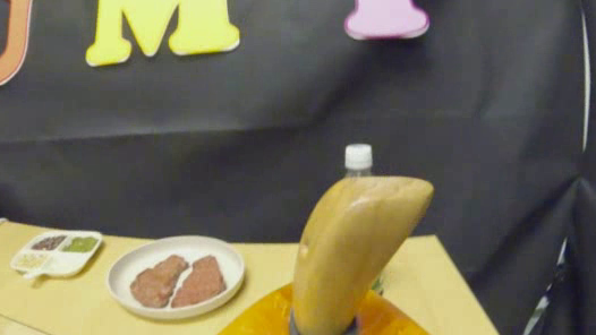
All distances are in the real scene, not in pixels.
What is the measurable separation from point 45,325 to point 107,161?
48.6cm

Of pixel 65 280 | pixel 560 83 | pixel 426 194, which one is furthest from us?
pixel 560 83

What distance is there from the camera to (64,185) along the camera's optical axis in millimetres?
766

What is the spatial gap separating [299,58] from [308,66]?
2.8 cm

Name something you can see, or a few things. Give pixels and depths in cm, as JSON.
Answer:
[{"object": "wooden spoon", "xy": [349, 243], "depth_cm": 9.6}]

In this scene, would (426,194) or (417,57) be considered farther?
(417,57)

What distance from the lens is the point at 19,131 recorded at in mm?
730

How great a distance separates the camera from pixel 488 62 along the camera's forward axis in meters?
0.667

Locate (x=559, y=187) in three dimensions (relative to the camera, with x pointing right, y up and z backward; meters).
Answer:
(0.595, -0.064, -0.683)

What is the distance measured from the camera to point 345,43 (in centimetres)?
68.5

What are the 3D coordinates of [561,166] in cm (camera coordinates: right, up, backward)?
(59.4, -1.0, -67.4)

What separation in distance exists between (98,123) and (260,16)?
45.3 centimetres

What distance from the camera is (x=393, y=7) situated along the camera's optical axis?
2.176ft

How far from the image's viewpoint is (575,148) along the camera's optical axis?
66.6cm

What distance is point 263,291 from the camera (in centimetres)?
47.9

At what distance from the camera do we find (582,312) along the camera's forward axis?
0.629 metres

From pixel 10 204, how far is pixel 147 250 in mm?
582

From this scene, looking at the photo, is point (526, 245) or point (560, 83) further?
point (526, 245)
